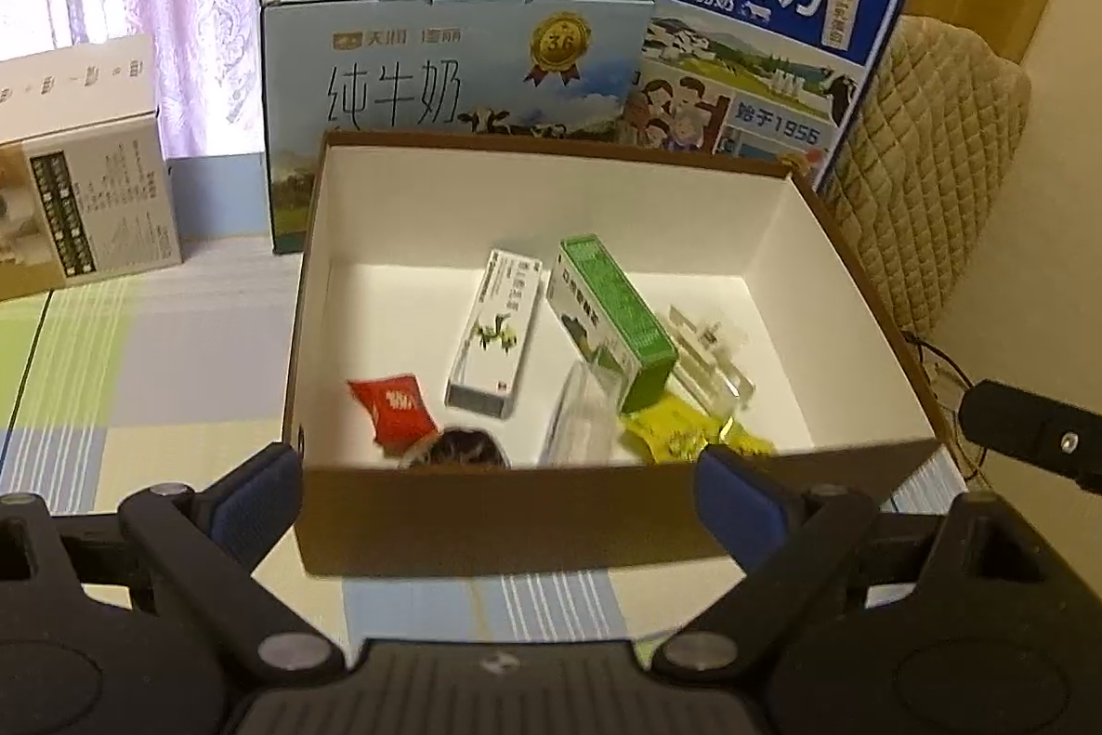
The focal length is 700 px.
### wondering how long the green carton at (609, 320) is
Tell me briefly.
Somewhere around 4.7 inches.

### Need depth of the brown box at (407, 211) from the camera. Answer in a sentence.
The brown box at (407, 211) sits about 18.8 inches away.

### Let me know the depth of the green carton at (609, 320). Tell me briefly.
Close to 16.9 inches.

